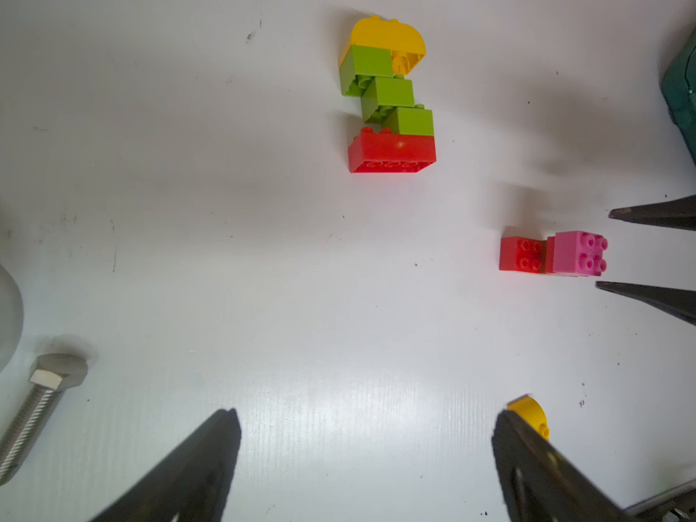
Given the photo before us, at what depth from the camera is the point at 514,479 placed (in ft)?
0.260

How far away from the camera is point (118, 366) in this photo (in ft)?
0.630

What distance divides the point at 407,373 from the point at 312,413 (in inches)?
3.40

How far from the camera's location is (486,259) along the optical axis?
0.928 feet

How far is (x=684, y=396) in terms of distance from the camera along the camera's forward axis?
0.394m

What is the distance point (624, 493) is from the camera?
1.147 ft

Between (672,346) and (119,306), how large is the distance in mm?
644

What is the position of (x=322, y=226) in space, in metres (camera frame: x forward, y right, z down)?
(0.232, -0.020, -0.025)

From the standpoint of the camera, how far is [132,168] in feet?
0.641

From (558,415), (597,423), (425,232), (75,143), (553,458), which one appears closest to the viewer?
(553,458)

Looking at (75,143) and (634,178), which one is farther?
(634,178)

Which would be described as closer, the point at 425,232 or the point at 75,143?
the point at 75,143

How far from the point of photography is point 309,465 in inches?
8.96

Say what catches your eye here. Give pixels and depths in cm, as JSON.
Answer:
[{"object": "steel bolt", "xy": [31, 416], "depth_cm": 16.9}]

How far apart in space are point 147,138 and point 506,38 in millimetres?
342

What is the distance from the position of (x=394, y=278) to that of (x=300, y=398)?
4.60 inches

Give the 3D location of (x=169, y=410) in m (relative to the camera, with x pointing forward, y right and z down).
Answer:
(0.200, -0.117, 0.092)

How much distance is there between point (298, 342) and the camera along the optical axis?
8.90 inches
